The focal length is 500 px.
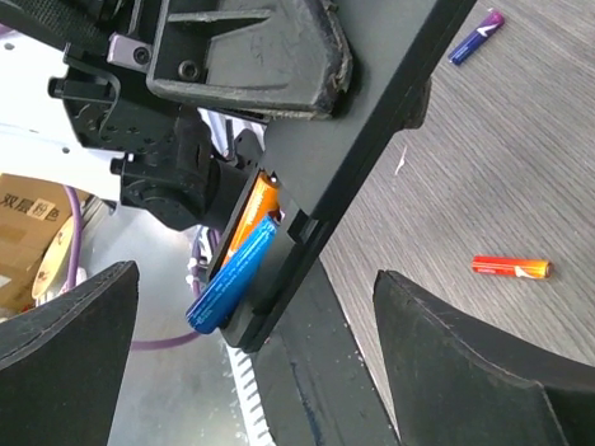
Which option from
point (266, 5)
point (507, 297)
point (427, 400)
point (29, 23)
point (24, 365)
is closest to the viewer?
point (24, 365)

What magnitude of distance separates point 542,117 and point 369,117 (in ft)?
0.83

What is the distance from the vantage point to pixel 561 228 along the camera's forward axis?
28.5cm

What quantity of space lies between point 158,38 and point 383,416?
27.0 centimetres

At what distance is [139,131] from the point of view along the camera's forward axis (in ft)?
0.95

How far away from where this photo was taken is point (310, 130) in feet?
0.40

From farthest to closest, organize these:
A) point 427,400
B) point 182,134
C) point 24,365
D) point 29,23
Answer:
1. point 182,134
2. point 29,23
3. point 427,400
4. point 24,365

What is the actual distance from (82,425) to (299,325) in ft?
1.00

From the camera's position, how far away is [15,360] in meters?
0.07

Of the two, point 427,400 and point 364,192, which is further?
point 364,192

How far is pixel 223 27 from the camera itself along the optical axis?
0.15 m

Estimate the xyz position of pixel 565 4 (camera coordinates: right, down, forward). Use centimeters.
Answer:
(17.0, -13.9, 32.4)

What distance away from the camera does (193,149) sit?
1.270 ft

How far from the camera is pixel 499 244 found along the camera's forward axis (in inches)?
12.11

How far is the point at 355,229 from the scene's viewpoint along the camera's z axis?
39.3 cm

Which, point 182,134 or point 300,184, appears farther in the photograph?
point 182,134

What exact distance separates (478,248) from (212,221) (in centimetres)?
22.1

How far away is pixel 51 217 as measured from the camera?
2.771 ft

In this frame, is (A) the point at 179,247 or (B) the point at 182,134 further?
(A) the point at 179,247

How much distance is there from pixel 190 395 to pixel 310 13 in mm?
435

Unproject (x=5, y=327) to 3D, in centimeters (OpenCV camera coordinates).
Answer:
(-5.5, 2.0, 9.0)

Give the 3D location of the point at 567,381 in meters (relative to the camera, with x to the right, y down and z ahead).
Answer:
(0.036, 0.021, 0.069)

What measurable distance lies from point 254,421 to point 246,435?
0.01 metres
